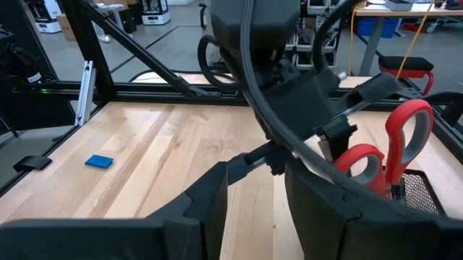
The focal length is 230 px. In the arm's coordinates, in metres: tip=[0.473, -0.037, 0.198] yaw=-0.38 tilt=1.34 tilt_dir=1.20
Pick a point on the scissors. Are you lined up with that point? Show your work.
Scissors: pixel (375, 178)
Where the gripper would land if lowered straight down: below the image
Gap right in the image ~ 0.099 m
Gap up in the image ~ 0.051 m
Image right, in the arm's axes = (cos(yaw), sin(yaw)) = (cos(-0.38), sin(-0.38)) = (0.929, -0.371)
Image up, in the arm's axes = (-sin(yaw), cos(yaw)) = (0.371, 0.929)
Move = gap right * image right + gap up * image up = 0.099 * (0.929, -0.371) + 0.051 * (0.371, 0.929) = (0.111, 0.011) m
New position = tip + move = (0.473, -0.037) + (0.111, 0.011) = (0.584, -0.026) m
Length of the move = sqrt(0.111**2 + 0.011**2) = 0.112 m
Lined up (within 0.02 m)? 0.112 >= 0.02, so no
